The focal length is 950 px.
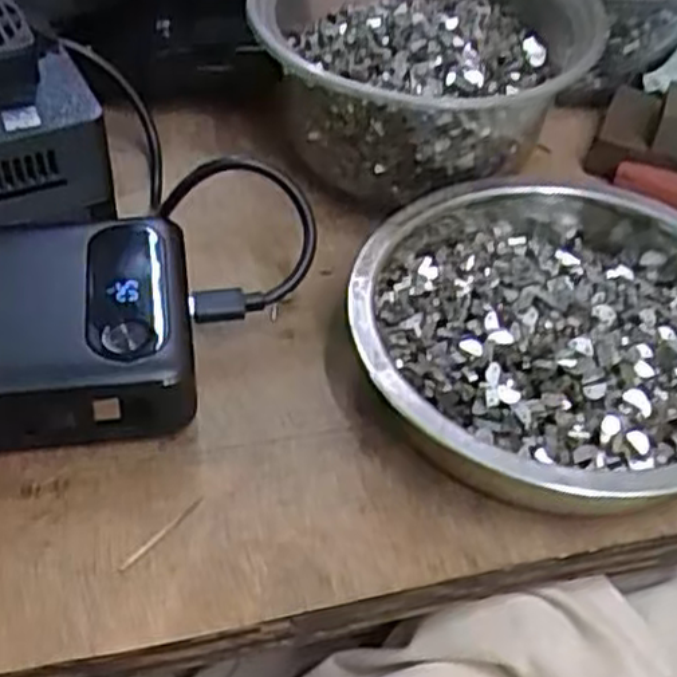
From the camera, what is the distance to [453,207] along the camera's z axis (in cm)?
30.8

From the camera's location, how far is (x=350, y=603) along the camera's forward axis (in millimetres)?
233

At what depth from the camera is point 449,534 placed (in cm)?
24.8

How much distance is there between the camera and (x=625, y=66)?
367 millimetres

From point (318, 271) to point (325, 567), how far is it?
110 mm

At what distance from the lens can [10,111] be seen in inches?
11.53

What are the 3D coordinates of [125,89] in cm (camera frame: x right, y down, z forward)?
(-8.1, -9.5, 36.4)

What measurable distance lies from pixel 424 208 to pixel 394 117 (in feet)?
0.097

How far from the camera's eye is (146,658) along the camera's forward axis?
0.225 m

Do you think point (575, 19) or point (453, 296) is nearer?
point (453, 296)

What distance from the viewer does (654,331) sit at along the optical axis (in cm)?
26.7

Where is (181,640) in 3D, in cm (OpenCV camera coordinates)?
(-3.8, 7.2, 22.4)

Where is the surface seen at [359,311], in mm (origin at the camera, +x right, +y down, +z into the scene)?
(6, -7, 267)

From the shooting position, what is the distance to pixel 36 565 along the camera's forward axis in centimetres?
23.5

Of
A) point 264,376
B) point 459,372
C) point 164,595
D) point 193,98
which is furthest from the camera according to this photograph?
point 193,98

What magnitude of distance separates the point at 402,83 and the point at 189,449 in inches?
5.10

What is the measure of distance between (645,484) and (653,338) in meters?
0.052

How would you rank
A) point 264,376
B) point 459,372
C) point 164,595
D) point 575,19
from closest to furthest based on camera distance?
point 164,595 < point 459,372 < point 264,376 < point 575,19

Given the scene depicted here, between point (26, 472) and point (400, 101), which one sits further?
point (400, 101)

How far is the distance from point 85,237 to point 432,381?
11.4 centimetres

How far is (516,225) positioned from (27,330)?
0.163 metres

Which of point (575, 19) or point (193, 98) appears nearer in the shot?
point (575, 19)

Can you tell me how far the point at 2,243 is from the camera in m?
0.285
